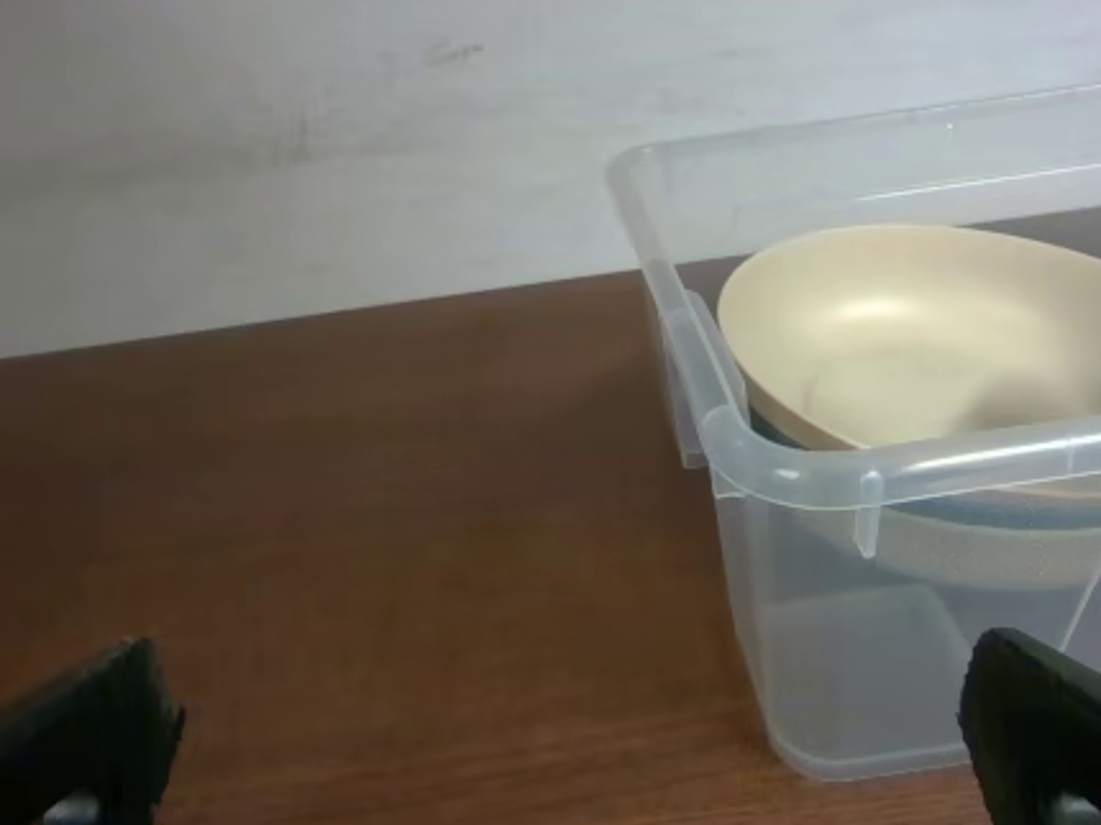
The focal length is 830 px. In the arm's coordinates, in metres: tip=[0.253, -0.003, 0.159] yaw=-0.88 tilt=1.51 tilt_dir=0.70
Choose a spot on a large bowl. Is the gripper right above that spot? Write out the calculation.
Large bowl: pixel (984, 342)
Spot straight below the gripper: below the picture
Error right in the picture ≈ 0.184 m
Error up in the picture ≈ 0.293 m
Picture right, in the arm's axes = (cos(yaw), sin(yaw)) = (cos(-0.88), sin(-0.88)) = (0.637, -0.771)
Picture up, in the arm's axes = (-sin(yaw), cos(yaw)) = (0.771, 0.637)
Move = error right × picture right + error up × picture up = 0.184 × (0.637, -0.771) + 0.293 × (0.771, 0.637) = (0.343, 0.045) m
New position = tip + move = (0.253, -0.003) + (0.343, 0.045) = (0.596, 0.042) m
Length of the move = √(0.343² + 0.045²) = 0.346 m
Lined up (within 0.02 m)? 0.346 ≥ 0.02, so no
